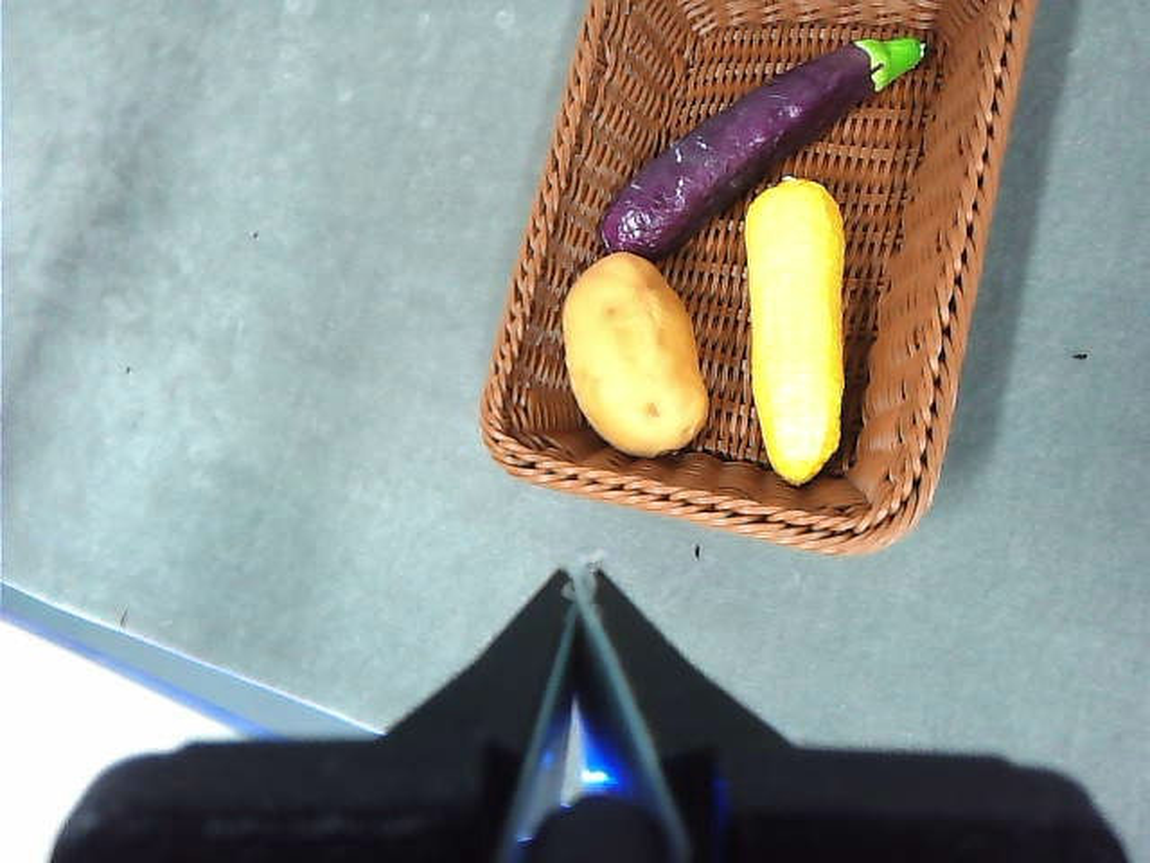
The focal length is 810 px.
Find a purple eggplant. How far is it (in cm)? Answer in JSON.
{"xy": [746, 146], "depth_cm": 36.2}
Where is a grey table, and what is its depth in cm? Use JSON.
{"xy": [254, 324], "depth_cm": 49.2}
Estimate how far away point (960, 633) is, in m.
0.34
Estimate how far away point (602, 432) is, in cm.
35.7
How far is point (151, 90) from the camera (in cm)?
56.3
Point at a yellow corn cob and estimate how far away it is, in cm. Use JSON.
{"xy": [795, 324], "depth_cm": 33.8}
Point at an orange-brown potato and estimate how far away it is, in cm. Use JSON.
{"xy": [633, 353], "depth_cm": 33.9}
